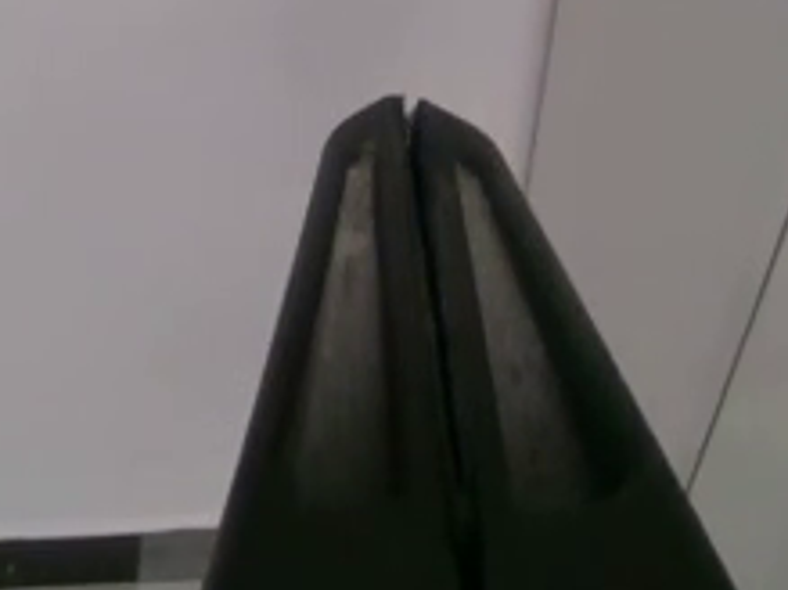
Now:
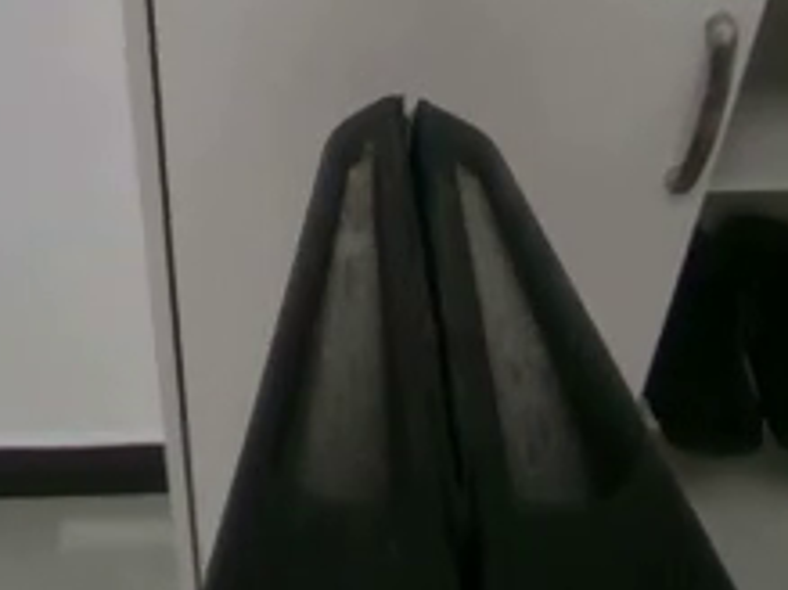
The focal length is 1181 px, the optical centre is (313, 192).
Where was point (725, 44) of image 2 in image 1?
out of view
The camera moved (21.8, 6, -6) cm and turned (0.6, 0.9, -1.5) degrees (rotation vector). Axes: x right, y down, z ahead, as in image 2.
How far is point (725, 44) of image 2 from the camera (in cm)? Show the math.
Match in image 1: out of view, so can't triangulate
Depth by eye ≈ 46.8 cm
